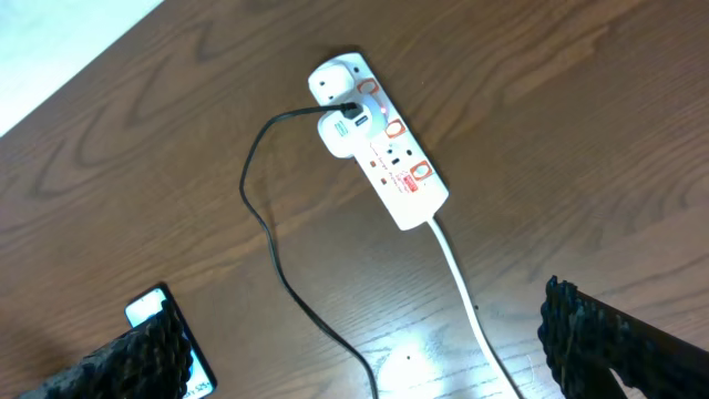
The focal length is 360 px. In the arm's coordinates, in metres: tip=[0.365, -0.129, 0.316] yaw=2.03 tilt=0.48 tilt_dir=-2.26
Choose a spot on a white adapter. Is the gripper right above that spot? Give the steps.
White adapter: at (366, 133)
Spot straight below the gripper: (411, 230)
Offset right in the picture ≈ -0.042 m
Offset up in the picture ≈ 0.101 m
Picture right, in the arm's axes = (cos(yaw), sin(yaw)) = (cos(2.03), sin(2.03)) = (-0.443, 0.896)
Picture up, in the arm's axes = (-sin(yaw), cos(yaw)) = (-0.896, -0.443)
Move = offset right · picture right + offset up · picture up = -0.042 · (-0.443, 0.896) + 0.101 · (-0.896, -0.443) = (-0.072, -0.082) m
New position = tip + move = (0.365, -0.129) + (-0.072, -0.082) = (0.293, -0.211) m
Length of the move = √((-0.072)² + (-0.082)²) = 0.109 m
Lined up (within 0.02 m)? 0.109 ≥ 0.02, so no
